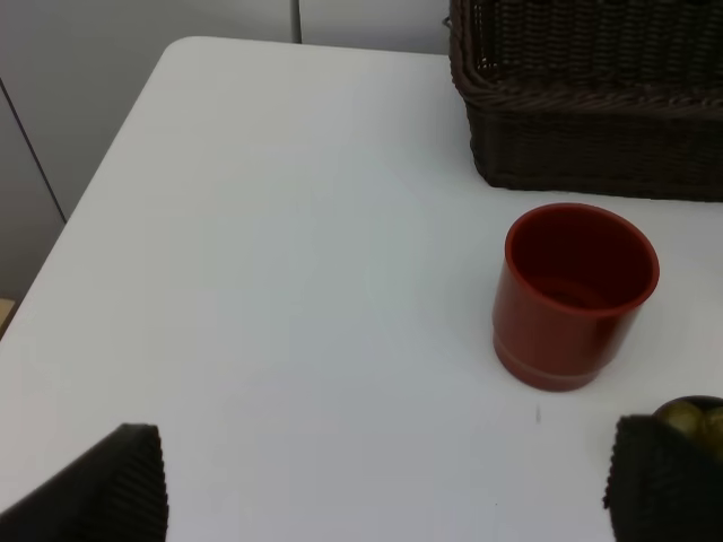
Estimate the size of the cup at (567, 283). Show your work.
Actual span: about 10.9 cm
Edge pixels: (513, 374), (610, 212)
Apparent span = sqrt((610 - 513)^2 + (374 - 212)^2) = 189 px
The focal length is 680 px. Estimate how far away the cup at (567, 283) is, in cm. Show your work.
Depth = focal length * actual span / apparent span = 680 * 10.9 / 189 = 39.2 cm
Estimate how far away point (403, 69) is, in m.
0.61
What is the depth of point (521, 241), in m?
0.39
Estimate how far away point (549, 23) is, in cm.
57.3
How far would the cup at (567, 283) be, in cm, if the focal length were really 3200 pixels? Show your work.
Depth = focal length * actual span / apparent span = 3200 * 10.9 / 189 = 184.6 cm
